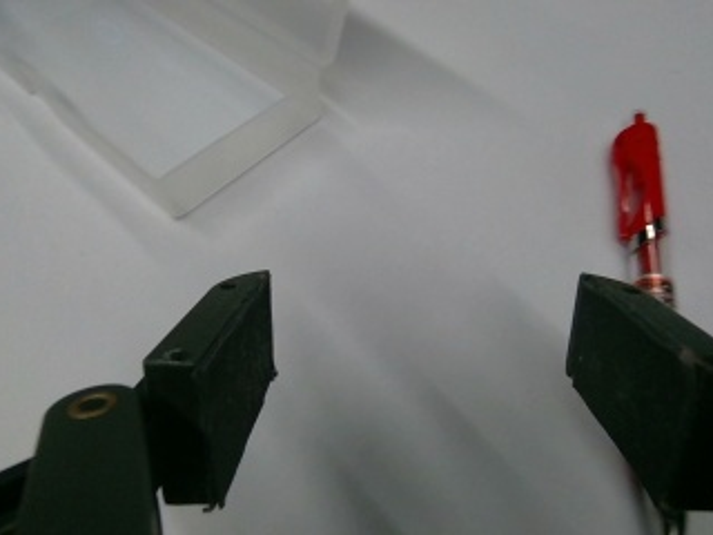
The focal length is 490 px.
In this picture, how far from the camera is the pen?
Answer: The depth is 15.8 cm.
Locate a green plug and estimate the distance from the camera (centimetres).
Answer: This image doesn't seem to have a green plug in it.
